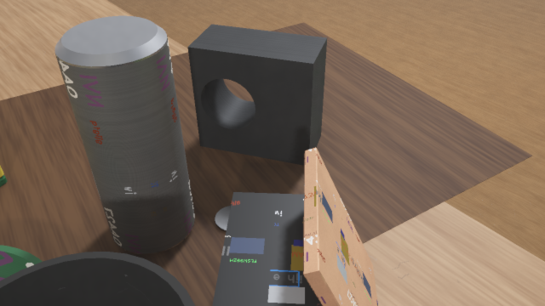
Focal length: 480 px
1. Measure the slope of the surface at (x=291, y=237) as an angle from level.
~0 degrees
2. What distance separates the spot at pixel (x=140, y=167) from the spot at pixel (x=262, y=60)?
~11.6 cm
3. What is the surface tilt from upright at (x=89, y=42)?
~90 degrees
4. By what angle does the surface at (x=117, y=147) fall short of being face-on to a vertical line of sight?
~90 degrees
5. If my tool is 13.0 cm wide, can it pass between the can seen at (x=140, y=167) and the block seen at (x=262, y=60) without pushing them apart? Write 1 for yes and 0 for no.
0
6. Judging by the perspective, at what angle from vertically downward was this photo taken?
~52 degrees
